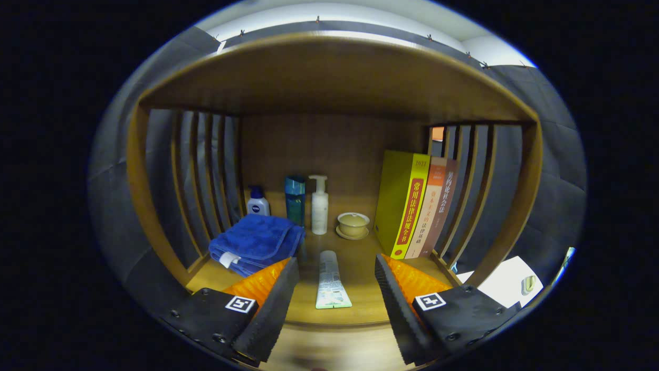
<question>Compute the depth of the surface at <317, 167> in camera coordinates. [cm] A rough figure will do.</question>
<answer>48 cm</answer>
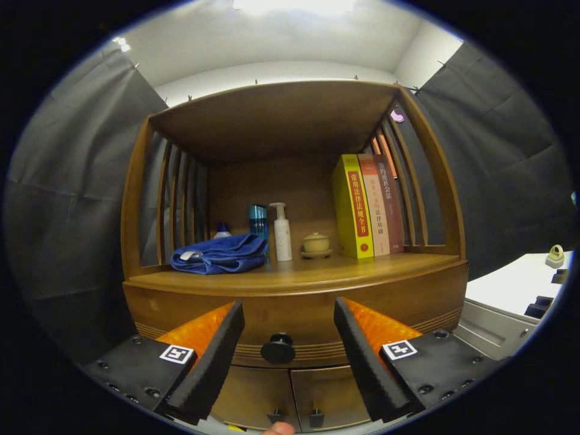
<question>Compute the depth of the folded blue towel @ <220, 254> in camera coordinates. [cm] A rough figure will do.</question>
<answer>35 cm</answer>
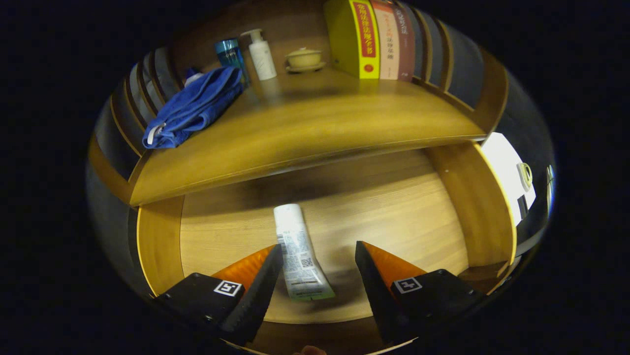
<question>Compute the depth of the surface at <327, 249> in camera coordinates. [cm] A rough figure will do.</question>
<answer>18 cm</answer>
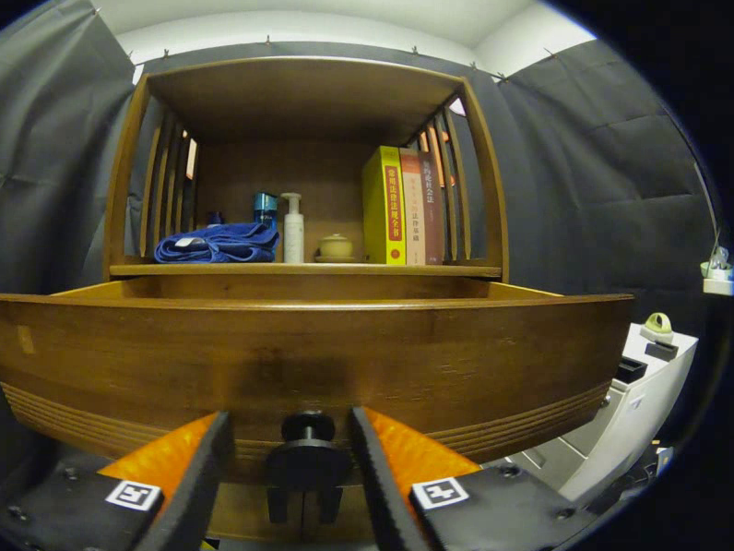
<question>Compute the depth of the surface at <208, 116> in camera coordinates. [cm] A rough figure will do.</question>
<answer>48 cm</answer>
